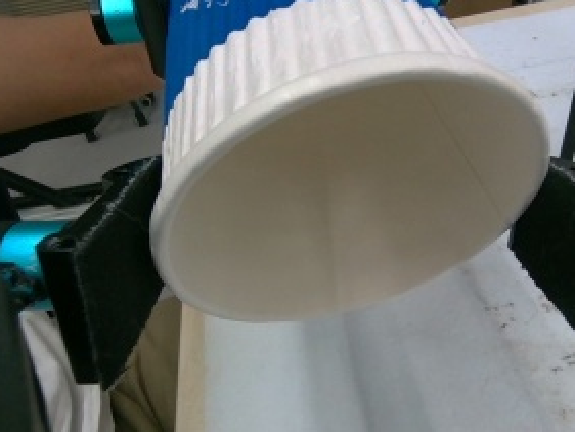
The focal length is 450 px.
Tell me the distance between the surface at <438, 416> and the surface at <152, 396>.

Straight line: 20.9 cm.

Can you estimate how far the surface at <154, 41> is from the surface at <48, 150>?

Around 197.7 cm.

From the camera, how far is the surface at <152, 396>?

Roughly 31.4 cm.

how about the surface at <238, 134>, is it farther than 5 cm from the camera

yes

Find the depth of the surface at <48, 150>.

Roughly 184.4 cm.

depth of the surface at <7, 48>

Depth: 31.6 cm.

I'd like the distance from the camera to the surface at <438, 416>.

The camera is 18.0 cm from the surface at <438, 416>.

